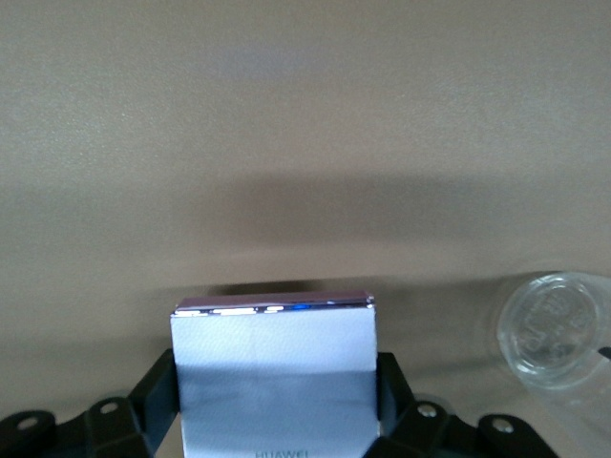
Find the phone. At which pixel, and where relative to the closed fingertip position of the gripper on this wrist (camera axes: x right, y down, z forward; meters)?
(274,372), offset (-0.001, -0.009, -0.032)

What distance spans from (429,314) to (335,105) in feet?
0.355

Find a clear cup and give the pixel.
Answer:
[558,329]

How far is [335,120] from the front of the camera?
6.29 inches

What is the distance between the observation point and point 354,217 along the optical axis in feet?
0.550

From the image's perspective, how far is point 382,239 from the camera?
0.561ft

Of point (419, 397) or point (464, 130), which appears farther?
point (419, 397)

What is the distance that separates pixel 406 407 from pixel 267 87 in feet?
0.429

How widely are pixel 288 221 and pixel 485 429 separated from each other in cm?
10.4

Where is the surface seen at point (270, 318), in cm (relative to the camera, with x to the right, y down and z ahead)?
(-1.3, 3.1, 13.0)

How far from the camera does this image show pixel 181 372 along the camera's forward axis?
13.3cm

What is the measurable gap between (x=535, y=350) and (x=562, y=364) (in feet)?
0.062

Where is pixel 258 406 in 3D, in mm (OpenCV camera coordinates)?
(-18, 64, 132)

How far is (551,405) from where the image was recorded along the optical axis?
0.197 meters

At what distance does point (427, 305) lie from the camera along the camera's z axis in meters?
0.179

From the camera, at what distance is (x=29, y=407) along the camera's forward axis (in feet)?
0.544

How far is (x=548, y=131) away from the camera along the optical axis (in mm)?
171

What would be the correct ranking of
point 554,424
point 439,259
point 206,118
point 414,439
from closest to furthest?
point 414,439 < point 206,118 < point 439,259 < point 554,424

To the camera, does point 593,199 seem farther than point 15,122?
Yes
